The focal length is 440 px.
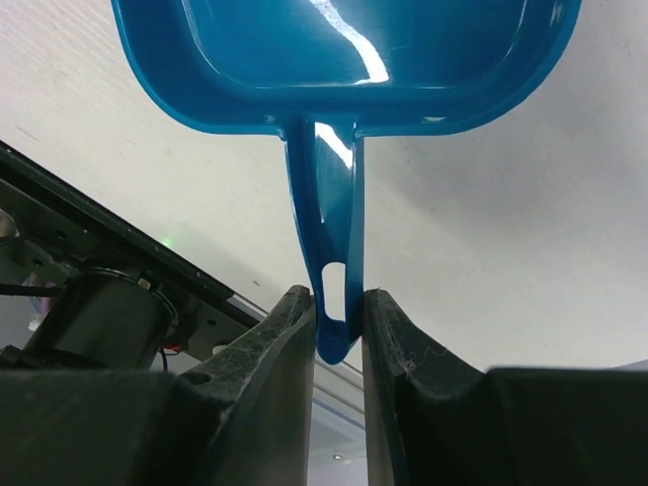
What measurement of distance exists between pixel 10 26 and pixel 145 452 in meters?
0.201

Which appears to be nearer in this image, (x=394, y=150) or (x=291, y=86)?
(x=291, y=86)

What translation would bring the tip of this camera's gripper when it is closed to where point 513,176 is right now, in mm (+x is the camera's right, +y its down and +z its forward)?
(75, -46, 32)

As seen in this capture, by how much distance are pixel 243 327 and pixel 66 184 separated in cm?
13.2

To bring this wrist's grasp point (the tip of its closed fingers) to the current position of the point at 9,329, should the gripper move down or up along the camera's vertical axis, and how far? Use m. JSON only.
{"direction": "down", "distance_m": 0.051}

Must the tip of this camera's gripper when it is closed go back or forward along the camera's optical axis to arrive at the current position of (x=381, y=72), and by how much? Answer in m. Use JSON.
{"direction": "back", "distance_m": 0.022}

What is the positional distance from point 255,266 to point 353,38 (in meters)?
0.154

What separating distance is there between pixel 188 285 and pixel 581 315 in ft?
0.754

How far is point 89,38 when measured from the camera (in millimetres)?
169

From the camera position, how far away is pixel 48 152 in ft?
0.704

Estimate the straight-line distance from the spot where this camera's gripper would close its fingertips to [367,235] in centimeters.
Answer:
7.7

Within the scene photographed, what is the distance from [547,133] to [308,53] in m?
0.098

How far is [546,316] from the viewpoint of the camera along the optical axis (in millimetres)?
244

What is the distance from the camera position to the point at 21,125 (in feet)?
0.674

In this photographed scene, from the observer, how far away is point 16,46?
0.579ft

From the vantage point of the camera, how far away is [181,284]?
268mm

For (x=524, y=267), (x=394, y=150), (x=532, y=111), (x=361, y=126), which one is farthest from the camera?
(x=524, y=267)

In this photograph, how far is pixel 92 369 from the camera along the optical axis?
8.83 inches

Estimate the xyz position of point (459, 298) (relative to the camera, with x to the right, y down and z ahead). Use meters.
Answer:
(0.077, 0.031, 0.245)

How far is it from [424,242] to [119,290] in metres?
0.166

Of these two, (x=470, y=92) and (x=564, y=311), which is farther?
(x=564, y=311)

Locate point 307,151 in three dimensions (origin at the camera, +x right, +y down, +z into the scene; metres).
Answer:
(-0.004, -0.026, 0.124)

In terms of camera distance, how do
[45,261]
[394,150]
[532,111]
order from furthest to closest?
[45,261] → [394,150] → [532,111]

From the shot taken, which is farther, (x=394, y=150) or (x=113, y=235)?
(x=113, y=235)

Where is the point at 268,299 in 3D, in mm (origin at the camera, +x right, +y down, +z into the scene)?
(-34, 35, 275)

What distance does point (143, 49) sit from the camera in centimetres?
12.5

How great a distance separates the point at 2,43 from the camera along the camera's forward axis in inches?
6.95
